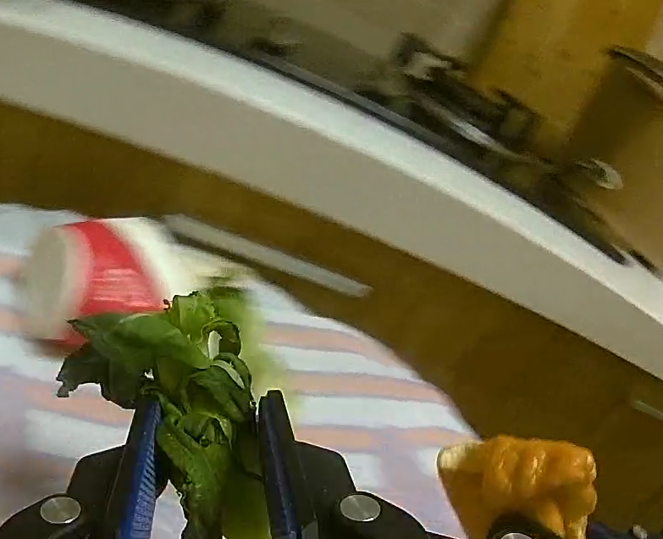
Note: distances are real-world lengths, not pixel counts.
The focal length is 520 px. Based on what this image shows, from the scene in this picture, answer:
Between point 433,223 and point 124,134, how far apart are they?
20.1cm

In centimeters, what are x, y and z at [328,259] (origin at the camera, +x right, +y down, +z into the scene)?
(-0.2, -0.7, 36.0)

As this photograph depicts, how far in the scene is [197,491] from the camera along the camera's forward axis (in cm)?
9.9

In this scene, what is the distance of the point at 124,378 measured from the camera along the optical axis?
0.368ft

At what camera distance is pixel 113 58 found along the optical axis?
0.253 meters

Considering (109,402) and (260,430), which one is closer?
(260,430)

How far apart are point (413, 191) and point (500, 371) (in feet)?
0.699

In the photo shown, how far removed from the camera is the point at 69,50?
0.245m

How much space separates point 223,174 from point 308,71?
136mm

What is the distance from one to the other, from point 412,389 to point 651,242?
1.556ft

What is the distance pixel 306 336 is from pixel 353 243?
0.079 m

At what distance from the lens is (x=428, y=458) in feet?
0.927

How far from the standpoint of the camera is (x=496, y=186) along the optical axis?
0.422m

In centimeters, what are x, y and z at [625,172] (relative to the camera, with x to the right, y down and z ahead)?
(38.1, -12.1, 57.9)

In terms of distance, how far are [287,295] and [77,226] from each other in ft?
0.545

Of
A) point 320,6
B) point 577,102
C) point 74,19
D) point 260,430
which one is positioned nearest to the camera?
point 260,430

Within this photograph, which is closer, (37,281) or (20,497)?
(20,497)

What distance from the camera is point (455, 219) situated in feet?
1.106

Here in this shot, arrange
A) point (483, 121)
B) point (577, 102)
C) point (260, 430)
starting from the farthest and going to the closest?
point (577, 102), point (483, 121), point (260, 430)

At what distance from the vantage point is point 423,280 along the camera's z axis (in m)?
0.377

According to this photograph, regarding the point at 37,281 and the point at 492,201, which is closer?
the point at 37,281

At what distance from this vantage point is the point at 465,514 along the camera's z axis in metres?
0.158

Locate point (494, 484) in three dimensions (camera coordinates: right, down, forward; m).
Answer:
(0.055, 0.066, 0.151)
